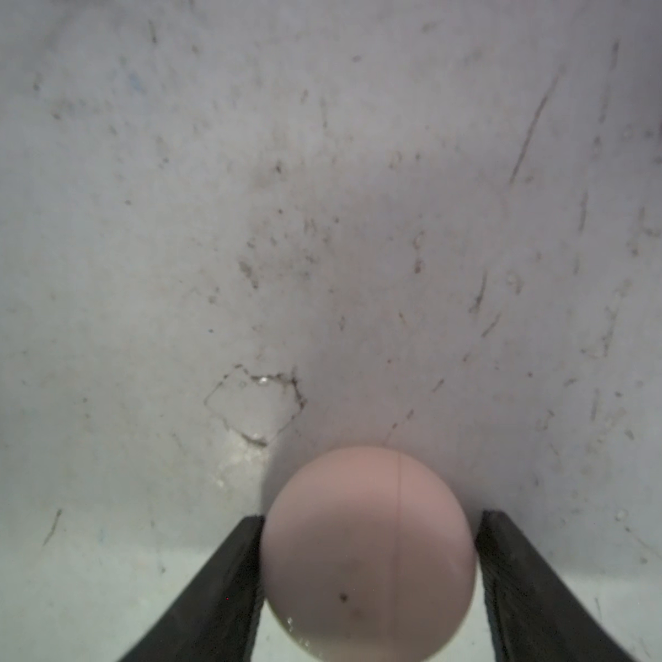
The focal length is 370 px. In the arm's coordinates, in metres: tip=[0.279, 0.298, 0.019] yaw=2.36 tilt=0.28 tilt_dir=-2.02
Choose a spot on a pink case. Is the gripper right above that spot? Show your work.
Pink case: at (368, 550)
Spot straight below the gripper: (371, 535)
Error right in the picture ≈ 0.001 m
Error up in the picture ≈ 0.011 m (measured in the arm's xy plane; from this camera angle, the point appears below the landing spot)
Picture right, in the arm's axes = (cos(yaw), sin(yaw)) = (cos(2.36), sin(2.36)) = (-0.710, 0.704)
Picture up, in the arm's axes = (-sin(yaw), cos(yaw)) = (-0.704, -0.710)
Move = error right · picture right + error up · picture up = 0.001 · (-0.710, 0.704) + 0.011 · (-0.704, -0.710) = (-0.008, -0.007) m
Goal = tip + move = (0.279, 0.298) + (-0.008, -0.007) = (0.271, 0.291) m
Length of the move = √((-0.008)² + (-0.007)²) = 0.011 m
Lined up (within 0.02 m)? 0.011 < 0.02, so yes
